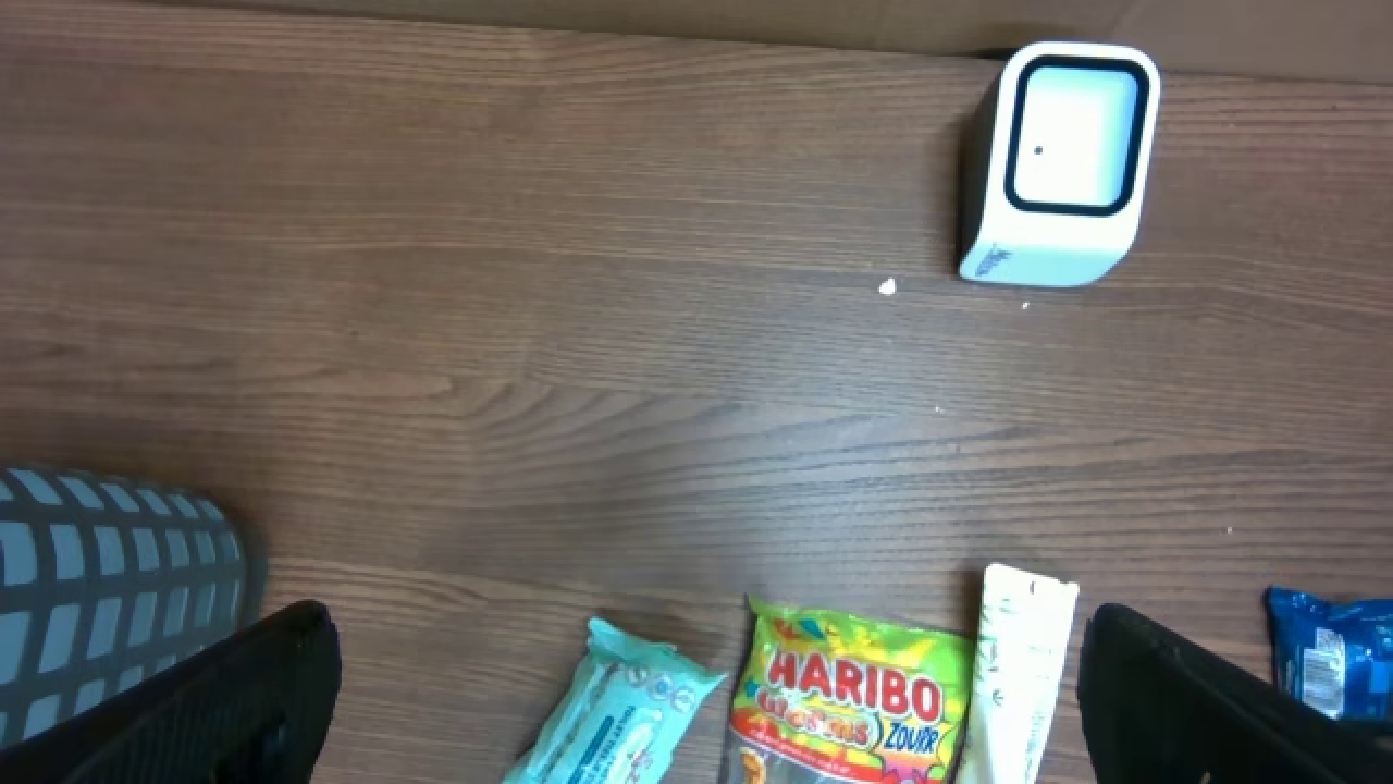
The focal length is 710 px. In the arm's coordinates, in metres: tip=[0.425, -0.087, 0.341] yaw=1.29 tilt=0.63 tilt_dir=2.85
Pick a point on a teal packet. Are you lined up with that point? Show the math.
Teal packet: pixel (617, 726)
Going straight down, the gripper lands at: (690, 549)
Gap right in the picture ≈ -0.039 m
Gap up in the picture ≈ -0.096 m
Picture right, in the arm's axes = (cos(yaw), sin(yaw)) = (cos(1.29), sin(1.29)) = (0.277, 0.961)
Picture up, in the arm's axes = (-sin(yaw), cos(yaw)) = (-0.961, 0.277)
Move = gap right × picture right + gap up × picture up = -0.039 × (0.277, 0.961) + (-0.096) × (-0.961, 0.277) = (0.081, -0.064) m
Goal = tip + move = (0.425, -0.087) + (0.081, -0.064) = (0.506, -0.151) m
Length of the move = √(0.081² + (-0.064)²) = 0.103 m
Lined up (within 0.02 m)? 0.103 ≥ 0.02, so no
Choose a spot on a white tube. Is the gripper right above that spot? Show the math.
White tube: pixel (1028, 599)
Going straight down, the gripper lands at: (690, 549)
Gap right in the picture ≈ 0.192 m
Gap up in the picture ≈ -0.025 m
Picture right, in the arm's axes = (cos(yaw), sin(yaw)) = (cos(1.29), sin(1.29)) = (0.277, 0.961)
Picture up, in the arm's axes = (-sin(yaw), cos(yaw)) = (-0.961, 0.277)
Move = gap right × picture right + gap up × picture up = 0.192 × (0.277, 0.961) + (-0.025) × (-0.961, 0.277) = (0.077, 0.178) m
Goal = tip + move = (0.425, -0.087) + (0.077, 0.178) = (0.502, 0.091) m
Length of the move = √(0.077² + 0.178²) = 0.194 m
Lined up (within 0.02 m)? 0.194 ≥ 0.02, so no
